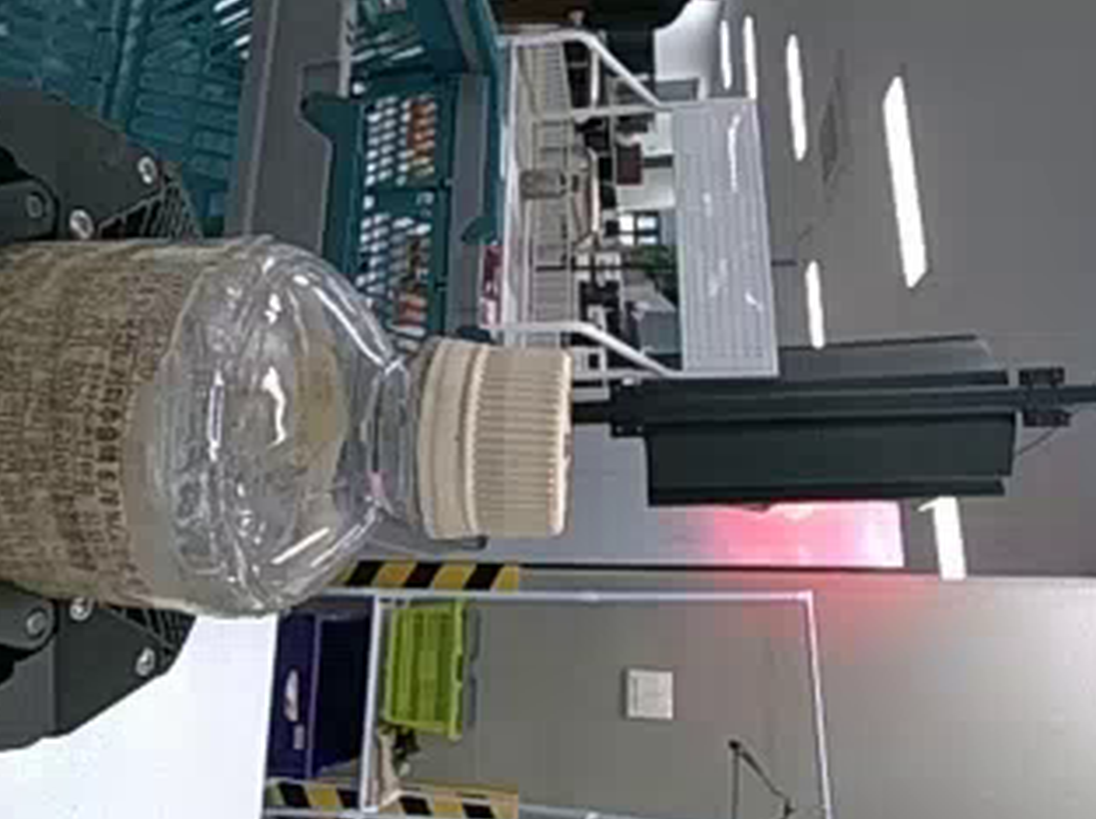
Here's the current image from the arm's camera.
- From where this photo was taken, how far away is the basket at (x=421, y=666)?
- 1.96 meters
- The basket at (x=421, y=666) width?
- 0.22 meters
